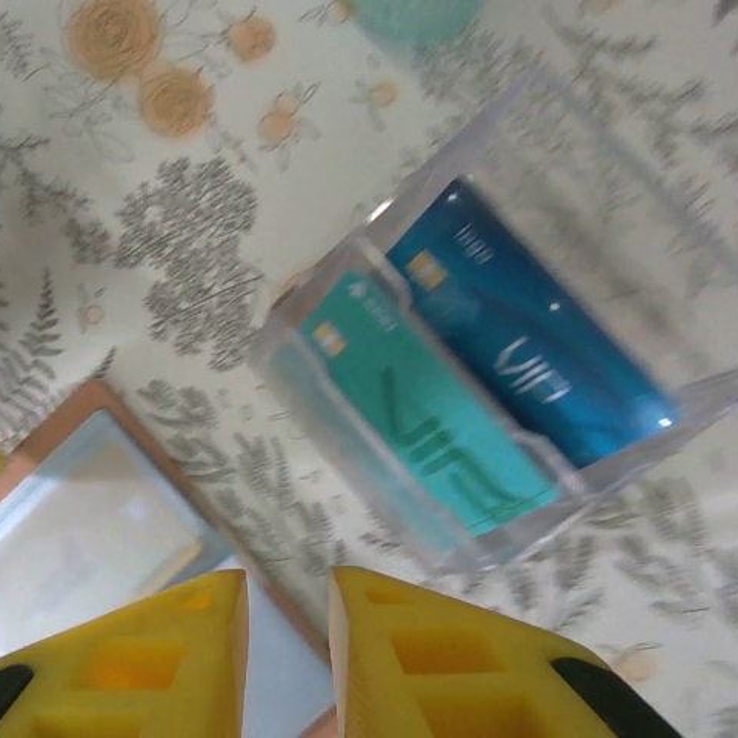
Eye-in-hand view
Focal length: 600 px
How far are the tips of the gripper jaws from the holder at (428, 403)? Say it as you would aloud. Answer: ten centimetres
